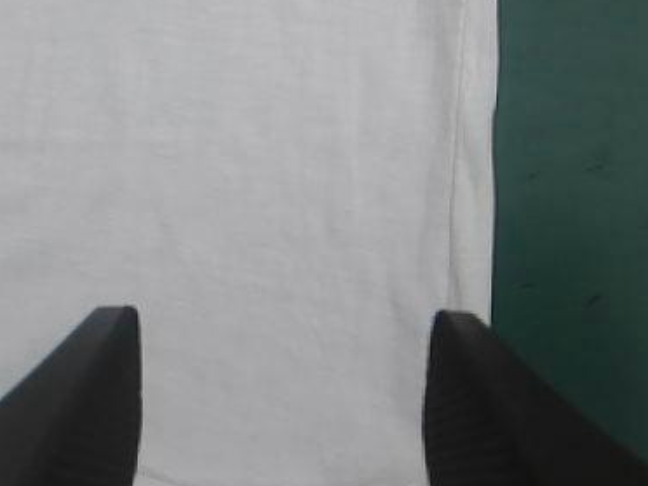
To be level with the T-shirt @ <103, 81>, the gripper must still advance 20.1 cm.
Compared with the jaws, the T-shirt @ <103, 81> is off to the left.
